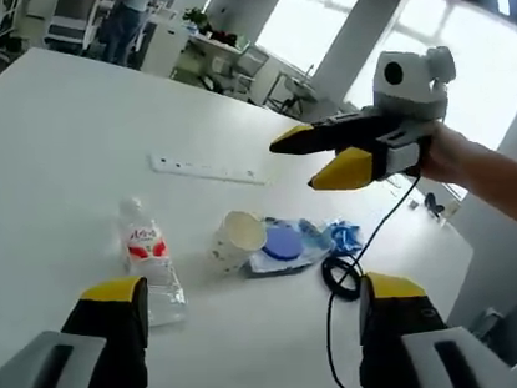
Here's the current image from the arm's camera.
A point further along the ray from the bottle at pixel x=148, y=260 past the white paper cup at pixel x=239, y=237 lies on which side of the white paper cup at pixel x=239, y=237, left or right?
right

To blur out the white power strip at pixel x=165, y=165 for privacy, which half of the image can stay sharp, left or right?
right

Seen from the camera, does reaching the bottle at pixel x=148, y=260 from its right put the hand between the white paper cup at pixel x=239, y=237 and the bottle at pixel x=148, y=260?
yes

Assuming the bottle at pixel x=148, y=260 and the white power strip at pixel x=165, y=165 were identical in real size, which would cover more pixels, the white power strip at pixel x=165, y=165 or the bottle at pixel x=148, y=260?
the bottle

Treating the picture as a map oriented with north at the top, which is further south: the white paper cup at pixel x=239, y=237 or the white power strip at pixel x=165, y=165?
the white paper cup

